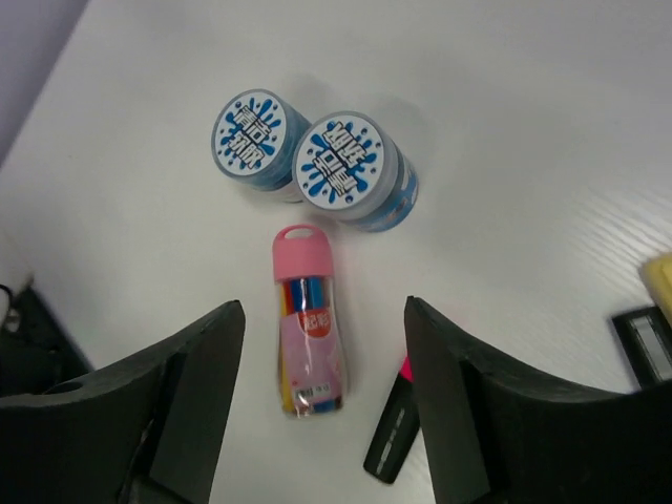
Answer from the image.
How long would a straight line from the surface at x=23, y=145 to the surface at x=332, y=129 be in centimetres? Number only. Answer: 47.8
If I'm looking through this camera, how far away is the surface at x=23, y=145 in centimetres? Number only. Answer: 51.4
Checking: how far is the surface at x=24, y=368 from my camera right now in centimetres? Number only. Answer: 38.4
